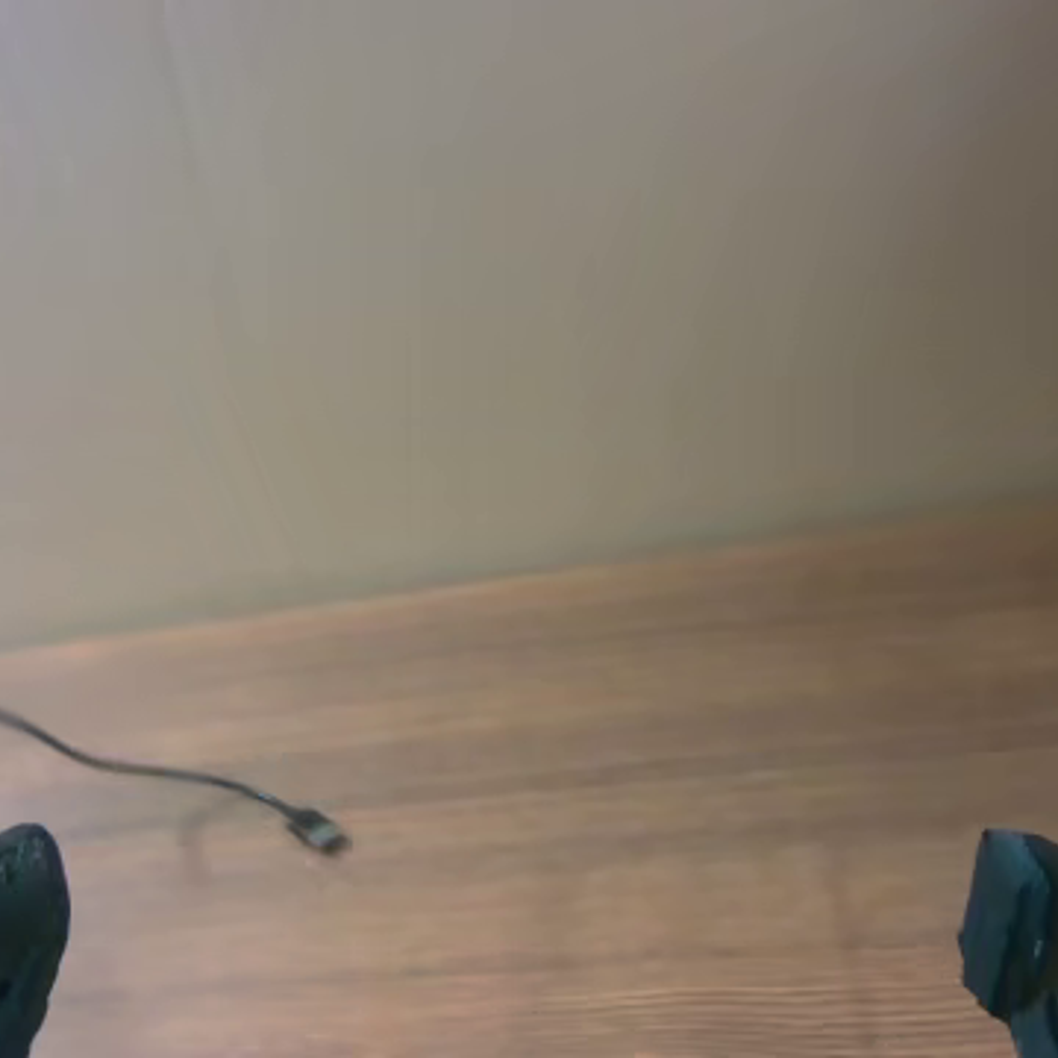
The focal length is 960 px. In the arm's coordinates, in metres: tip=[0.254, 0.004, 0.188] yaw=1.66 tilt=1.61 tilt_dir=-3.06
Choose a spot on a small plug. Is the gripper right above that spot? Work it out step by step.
Small plug: pixel (321, 836)
Spot straight below the gripper: below the image
Offset right in the image: about -0.135 m
Offset up in the image: about 0.269 m
Image right, in the arm's axes = (cos(yaw), sin(yaw)) = (cos(1.66), sin(1.66)) = (-0.089, 0.996)
Image up, in the arm's axes = (-sin(yaw), cos(yaw)) = (-0.996, -0.089)
Move = offset right * image right + offset up * image up = -0.135 * (-0.089, 0.996) + 0.269 * (-0.996, -0.089) = (-0.256, -0.158) m
Target = tip + move = (0.254, 0.004) + (-0.256, -0.158) = (-0.002, -0.154) m
Length of the move = sqrt((-0.256)^2 + (-0.158)^2) = 0.301 m
Lined up (within 0.02 m)? 0.301 >= 0.02, so no
